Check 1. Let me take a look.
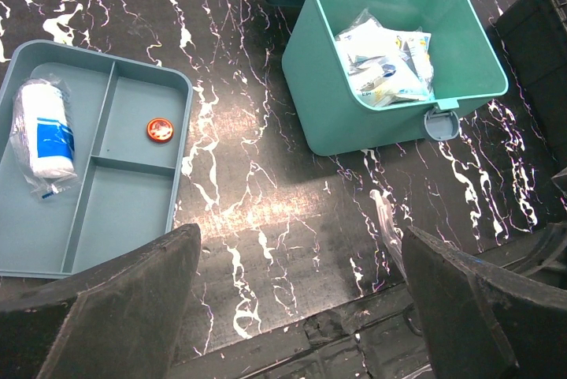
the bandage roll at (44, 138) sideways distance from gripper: 9 inches left
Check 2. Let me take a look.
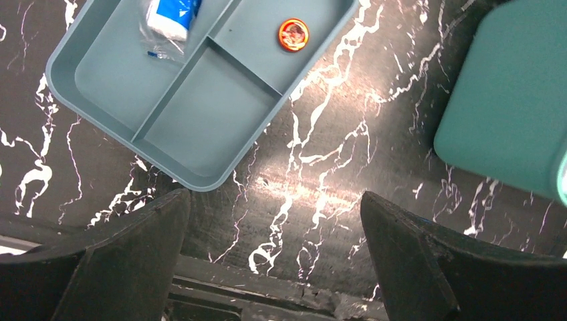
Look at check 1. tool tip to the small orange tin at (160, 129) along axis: 8 inches
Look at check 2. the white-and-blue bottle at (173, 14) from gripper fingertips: 6 inches
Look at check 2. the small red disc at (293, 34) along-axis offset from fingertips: 6 inches
